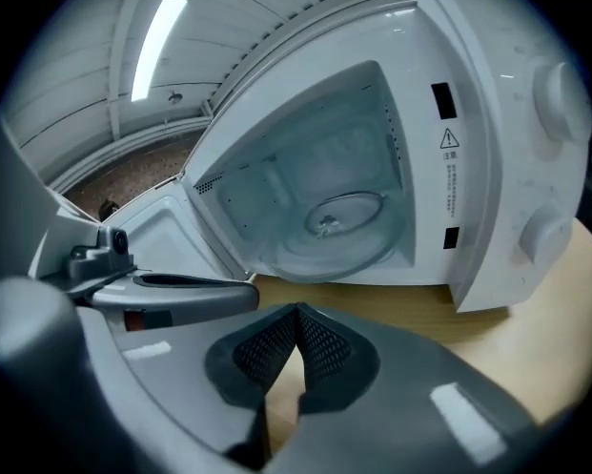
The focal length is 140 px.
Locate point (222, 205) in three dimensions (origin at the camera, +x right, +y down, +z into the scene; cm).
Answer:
(-14.4, -6.2, 26.2)

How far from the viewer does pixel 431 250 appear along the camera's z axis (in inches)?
3.94

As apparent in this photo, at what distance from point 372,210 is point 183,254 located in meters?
0.348

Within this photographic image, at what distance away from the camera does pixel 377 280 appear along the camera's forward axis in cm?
14.9

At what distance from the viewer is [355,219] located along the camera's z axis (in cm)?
25.2

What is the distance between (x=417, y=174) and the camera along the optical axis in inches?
3.05

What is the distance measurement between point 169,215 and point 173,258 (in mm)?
73

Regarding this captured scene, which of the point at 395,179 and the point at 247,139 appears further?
the point at 395,179

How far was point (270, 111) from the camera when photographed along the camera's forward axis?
98 mm

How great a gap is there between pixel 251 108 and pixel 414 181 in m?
0.146

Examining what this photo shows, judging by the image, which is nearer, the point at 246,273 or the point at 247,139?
the point at 247,139

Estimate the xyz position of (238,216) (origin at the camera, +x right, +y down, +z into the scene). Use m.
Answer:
(-0.122, -0.045, 0.295)

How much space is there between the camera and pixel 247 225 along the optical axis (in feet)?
1.016

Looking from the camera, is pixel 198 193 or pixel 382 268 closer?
pixel 382 268

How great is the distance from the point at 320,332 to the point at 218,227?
0.243m

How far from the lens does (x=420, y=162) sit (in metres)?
0.072

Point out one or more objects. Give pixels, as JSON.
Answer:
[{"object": "glass plate", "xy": [337, 229]}]

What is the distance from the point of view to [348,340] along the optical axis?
0.195 feet
